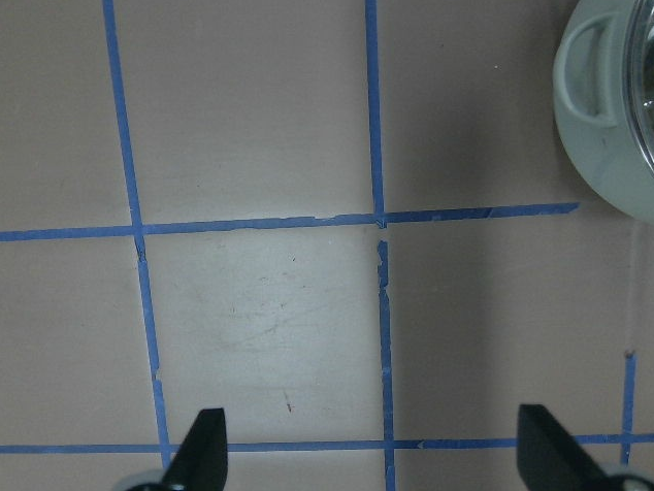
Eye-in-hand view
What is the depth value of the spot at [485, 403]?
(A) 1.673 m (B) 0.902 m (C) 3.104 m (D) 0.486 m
D
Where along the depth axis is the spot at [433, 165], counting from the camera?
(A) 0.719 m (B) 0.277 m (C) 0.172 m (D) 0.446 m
D
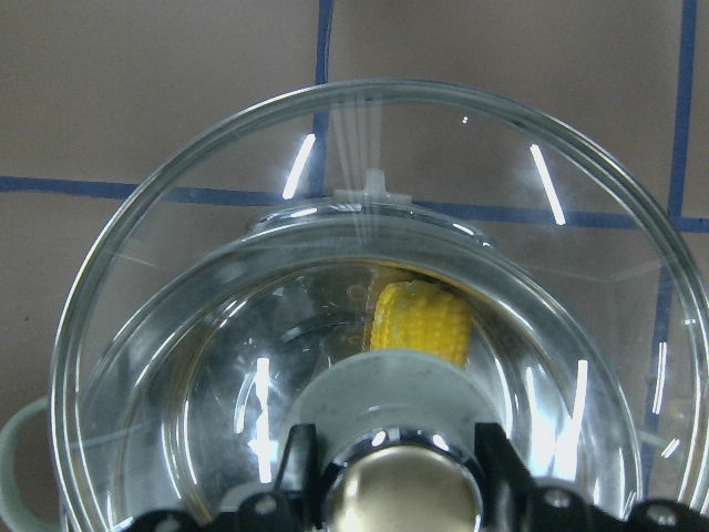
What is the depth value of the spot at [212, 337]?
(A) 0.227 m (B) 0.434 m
A
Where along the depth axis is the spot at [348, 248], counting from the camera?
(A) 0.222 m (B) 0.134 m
A
